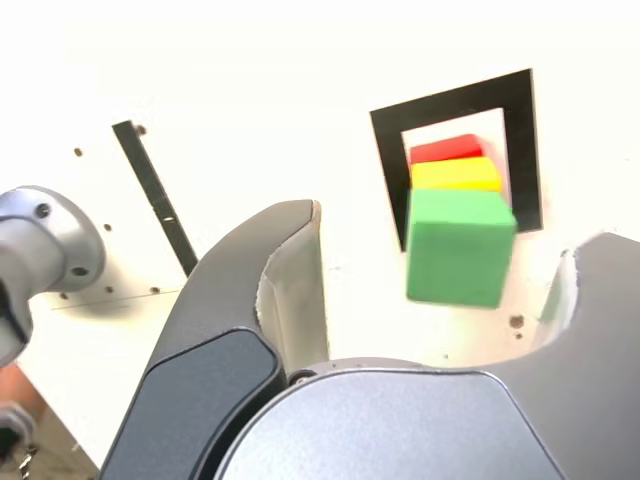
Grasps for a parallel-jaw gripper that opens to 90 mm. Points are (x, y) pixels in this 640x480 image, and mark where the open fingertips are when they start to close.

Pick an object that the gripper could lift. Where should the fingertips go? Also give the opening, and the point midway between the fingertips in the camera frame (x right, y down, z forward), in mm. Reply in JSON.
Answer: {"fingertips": [[384, 222], [521, 230]], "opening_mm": 64, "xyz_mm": [65, -7, 188]}

